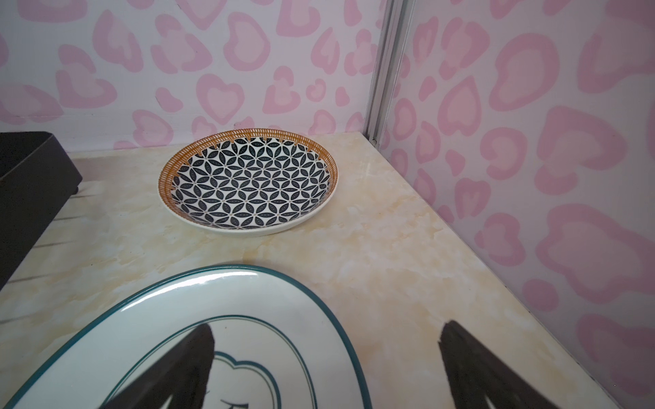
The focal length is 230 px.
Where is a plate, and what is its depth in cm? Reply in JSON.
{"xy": [246, 182], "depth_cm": 30.3}
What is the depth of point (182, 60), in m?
0.34
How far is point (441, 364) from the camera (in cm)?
17.6
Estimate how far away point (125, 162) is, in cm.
32.6
